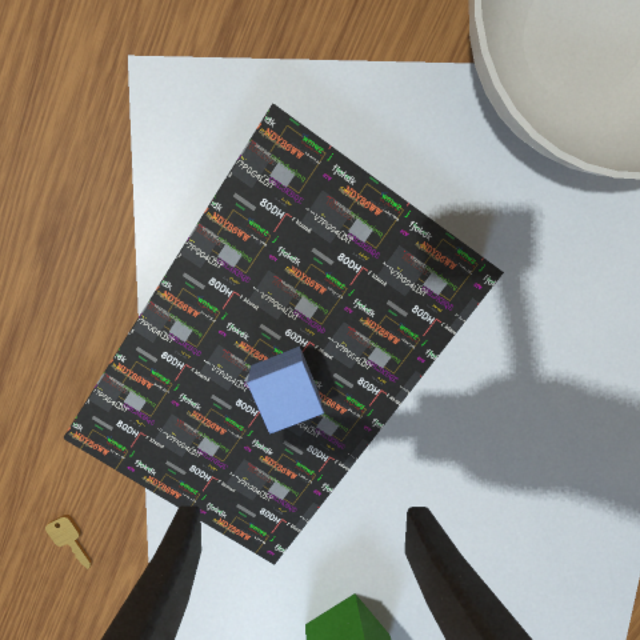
What three-part shift, in the hand's frame, reaches the cube seen at (284, 390)?
=> left: 6 millimetres, up: 31 millimetres, forward: 66 millimetres
To aim at the key seen at (68, 536), where should the TCP go, across and up or down?
=> left: 155 millimetres, down: 95 millimetres
Which direction, left or right, aligns the end effector with the book seen at (262, 300)?
=> left
The point at (368, 144), left of the hand or right of it?
=> right
The book seen at (262, 300): how far above or below the gripper axis, as the wrist camera sees it?
=> up: 73 millimetres
